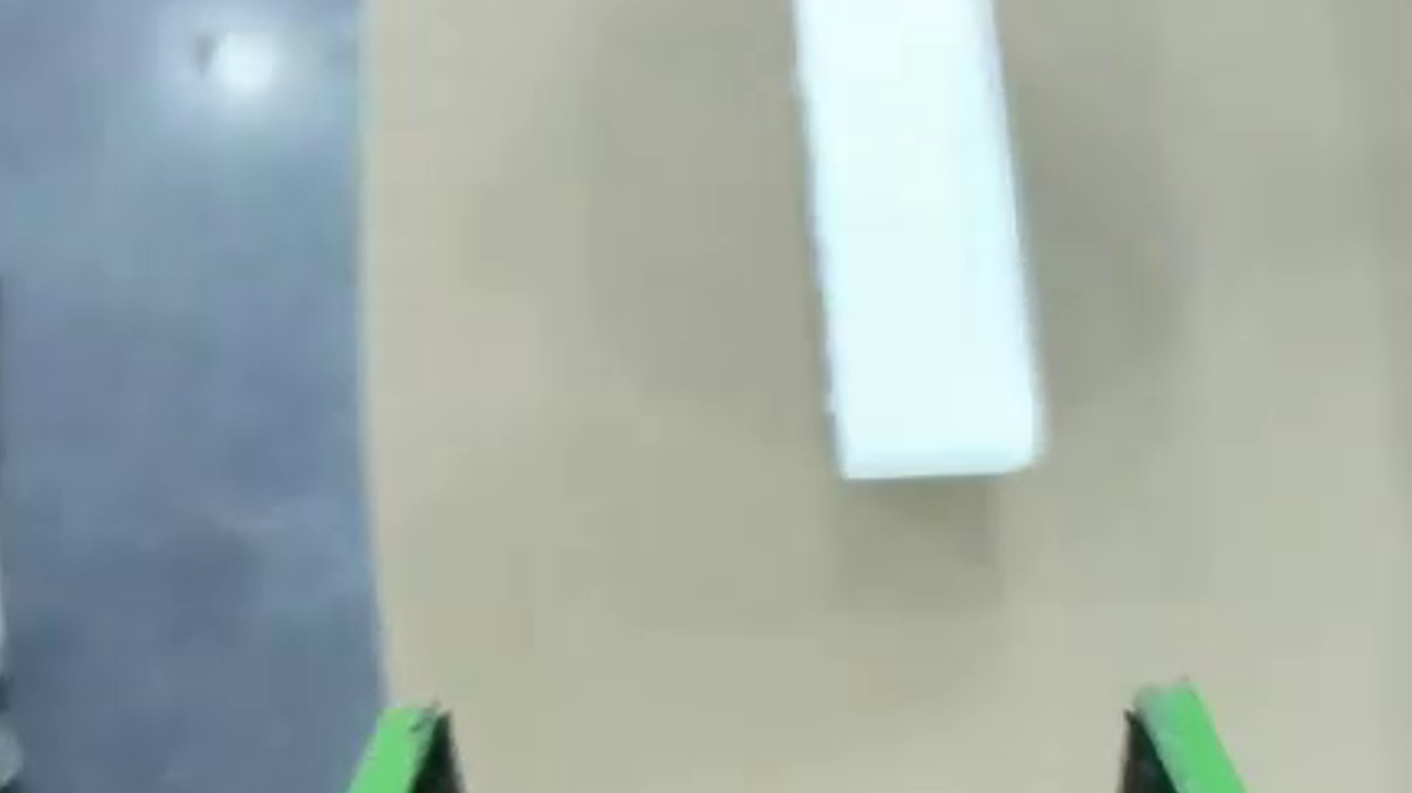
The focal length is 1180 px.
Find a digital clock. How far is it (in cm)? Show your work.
Location: (909, 214)
Endpoints: (809, 227), (1018, 207)
Apparent size = √((1018 - 809)² + (227 - 207)²) = 210 px
Actual size ≈ 5.2 cm
Depth = focal length · actual size / apparent size = 1180 · 5.2 / 210 = 29.2 cm
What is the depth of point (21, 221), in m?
1.122
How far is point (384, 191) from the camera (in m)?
0.357
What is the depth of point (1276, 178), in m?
0.360
